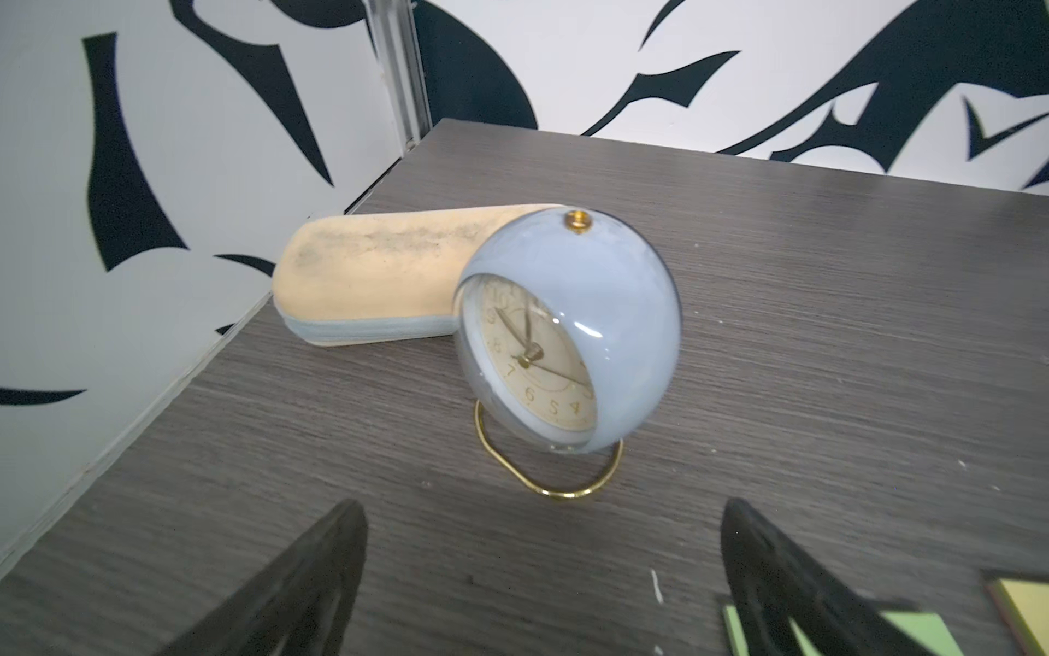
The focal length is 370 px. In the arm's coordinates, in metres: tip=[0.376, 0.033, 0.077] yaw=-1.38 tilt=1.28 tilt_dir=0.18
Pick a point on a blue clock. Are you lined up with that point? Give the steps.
Blue clock: pixel (568, 334)
Spot straight below the gripper: (529, 583)
Offset right in the image: about 0.009 m
Offset up in the image: about 0.040 m
Image right, in the arm's axes = (cos(yaw), sin(yaw)) = (cos(-1.38), sin(-1.38)) = (0.190, -0.982)
Image up, in the arm's axes = (-sin(yaw), cos(yaw)) = (0.982, 0.190)
Move = offset right * image right + offset up * image up = 0.009 * (0.190, -0.982) + 0.040 * (0.982, 0.190) = (0.041, -0.001) m
Goal = tip + move = (0.376, 0.033) + (0.041, -0.001) = (0.417, 0.032) m
Length of the move = sqrt(0.041^2 + (-0.001)^2) = 0.041 m
Lined up (within 0.02 m)? 0.041 >= 0.02, so no
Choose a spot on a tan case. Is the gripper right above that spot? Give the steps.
Tan case: pixel (385, 277)
Spot straight below the gripper: (529, 583)
Offset right in the image: about -0.073 m
Offset up in the image: about 0.109 m
Image right, in the arm's axes = (cos(yaw), sin(yaw)) = (cos(-1.38), sin(-1.38)) = (0.190, -0.982)
Image up, in the arm's axes = (-sin(yaw), cos(yaw)) = (0.982, 0.190)
Move = offset right * image right + offset up * image up = -0.073 * (0.190, -0.982) + 0.109 * (0.982, 0.190) = (0.093, 0.092) m
Goal = tip + move = (0.376, 0.033) + (0.093, 0.092) = (0.469, 0.125) m
Length of the move = sqrt(0.093^2 + 0.092^2) = 0.131 m
Lined up (within 0.02 m)? 0.131 >= 0.02, so no
